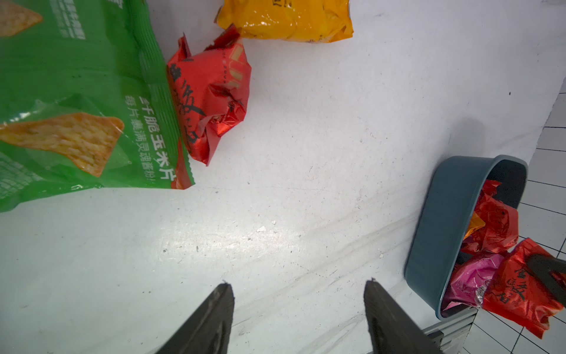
1. Is the red tea bag @ (209, 78) positioned to the left or right of the gripper in this frame?
[A] left
[B] right
[A] left
2. lateral/vertical alignment correction for the large green snack bag @ (89, 126)
[A] left 9.7 centimetres, then up 6.5 centimetres
[B] right 9.7 centimetres, then up 6.5 centimetres
[C] right 9.7 centimetres, then down 6.5 centimetres
[D] left 9.7 centimetres, then down 6.5 centimetres
[A] left 9.7 centimetres, then up 6.5 centimetres
3. What forward distance along the approach axis separates the fingertips from the large green snack bag @ (89, 126)?
[A] 6.5 centimetres
[B] 23.9 centimetres
[C] 3.4 centimetres
[D] 12.5 centimetres
[C] 3.4 centimetres
